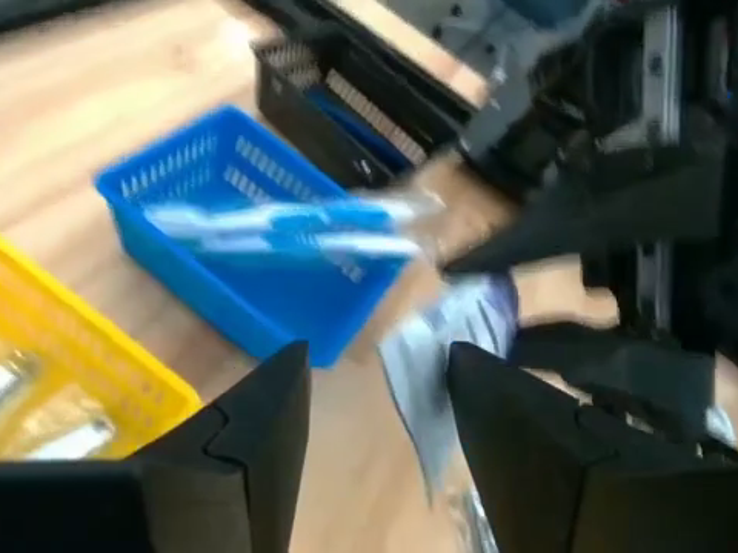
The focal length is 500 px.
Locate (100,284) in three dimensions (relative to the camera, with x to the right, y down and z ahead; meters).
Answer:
(-0.153, 0.005, 0.272)

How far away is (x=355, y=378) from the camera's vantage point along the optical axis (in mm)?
313

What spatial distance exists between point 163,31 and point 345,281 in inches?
10.99

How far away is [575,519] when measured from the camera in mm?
61

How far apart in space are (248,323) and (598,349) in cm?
16.4

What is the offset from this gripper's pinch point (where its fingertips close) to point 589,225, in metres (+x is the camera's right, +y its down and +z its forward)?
(0.063, -0.035, 0.043)

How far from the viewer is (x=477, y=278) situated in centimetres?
15.2

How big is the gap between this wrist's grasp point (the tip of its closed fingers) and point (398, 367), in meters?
0.003

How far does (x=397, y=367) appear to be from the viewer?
11.0 cm

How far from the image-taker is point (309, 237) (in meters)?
0.296

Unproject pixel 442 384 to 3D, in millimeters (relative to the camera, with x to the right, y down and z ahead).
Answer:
(17, 26, 119)

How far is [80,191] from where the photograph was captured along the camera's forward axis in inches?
11.79

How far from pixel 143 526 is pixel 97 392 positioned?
0.230m

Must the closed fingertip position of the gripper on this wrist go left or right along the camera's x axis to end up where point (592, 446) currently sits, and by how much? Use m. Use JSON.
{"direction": "right", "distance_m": 0.024}

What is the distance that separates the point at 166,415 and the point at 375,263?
156mm

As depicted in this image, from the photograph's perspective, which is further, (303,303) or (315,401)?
(303,303)

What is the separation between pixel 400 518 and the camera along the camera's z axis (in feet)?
0.904

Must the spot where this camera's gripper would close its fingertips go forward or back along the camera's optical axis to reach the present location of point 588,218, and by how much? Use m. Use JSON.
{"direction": "forward", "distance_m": 0.043}

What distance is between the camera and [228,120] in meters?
0.317

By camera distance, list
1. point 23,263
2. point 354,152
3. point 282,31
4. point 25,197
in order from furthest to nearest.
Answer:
point 282,31 → point 354,152 → point 25,197 → point 23,263

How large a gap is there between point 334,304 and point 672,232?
0.704 ft

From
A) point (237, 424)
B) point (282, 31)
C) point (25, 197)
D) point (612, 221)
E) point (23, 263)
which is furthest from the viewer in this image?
point (282, 31)

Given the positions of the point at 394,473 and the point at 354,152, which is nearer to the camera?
the point at 394,473

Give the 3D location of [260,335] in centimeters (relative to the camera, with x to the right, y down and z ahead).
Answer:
(-5.7, 3.1, 25.7)

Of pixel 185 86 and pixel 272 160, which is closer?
pixel 272 160

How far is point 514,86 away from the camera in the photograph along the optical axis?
22.02 inches

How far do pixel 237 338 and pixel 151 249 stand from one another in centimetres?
6.8
